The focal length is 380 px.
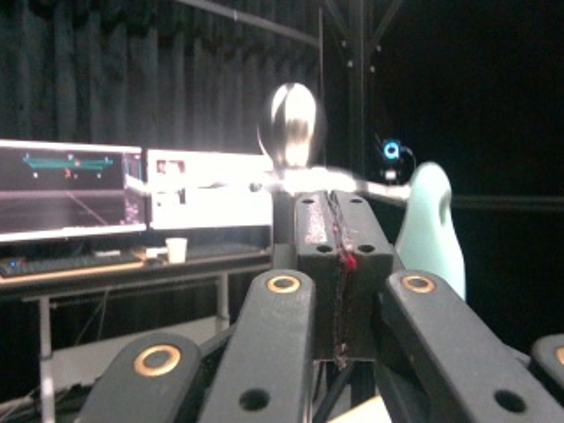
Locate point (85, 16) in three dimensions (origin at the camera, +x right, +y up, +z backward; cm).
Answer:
(-89.4, 88.8, -175.7)

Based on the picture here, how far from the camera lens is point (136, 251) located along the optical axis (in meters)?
1.530

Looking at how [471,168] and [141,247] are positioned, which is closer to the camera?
[471,168]

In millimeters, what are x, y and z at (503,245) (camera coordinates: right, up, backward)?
(698, -109, -1182)

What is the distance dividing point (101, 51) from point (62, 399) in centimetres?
161.9

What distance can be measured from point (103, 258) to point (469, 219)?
130.2cm

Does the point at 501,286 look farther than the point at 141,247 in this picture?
No

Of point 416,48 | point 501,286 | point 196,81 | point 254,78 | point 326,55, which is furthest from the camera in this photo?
point 254,78

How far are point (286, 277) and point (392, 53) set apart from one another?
1590 millimetres

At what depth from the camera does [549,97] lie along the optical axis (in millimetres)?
1059

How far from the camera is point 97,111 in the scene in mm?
1799

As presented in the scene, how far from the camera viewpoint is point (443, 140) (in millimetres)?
1331

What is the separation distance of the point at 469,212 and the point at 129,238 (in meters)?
1.318

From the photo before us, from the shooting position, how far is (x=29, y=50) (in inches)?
64.93

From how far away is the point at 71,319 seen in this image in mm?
1716

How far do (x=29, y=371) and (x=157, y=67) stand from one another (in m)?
1.544

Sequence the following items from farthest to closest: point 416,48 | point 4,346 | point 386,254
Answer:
1. point 4,346
2. point 416,48
3. point 386,254

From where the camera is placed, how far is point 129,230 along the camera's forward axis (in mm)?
1548

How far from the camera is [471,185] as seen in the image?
126.3cm

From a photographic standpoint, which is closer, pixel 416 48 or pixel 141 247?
pixel 416 48

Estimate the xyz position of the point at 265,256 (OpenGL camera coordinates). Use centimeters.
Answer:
(-5.7, -15.6, -133.2)

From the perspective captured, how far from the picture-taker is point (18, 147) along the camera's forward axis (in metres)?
1.319

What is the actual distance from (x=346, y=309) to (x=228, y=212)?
5.589ft
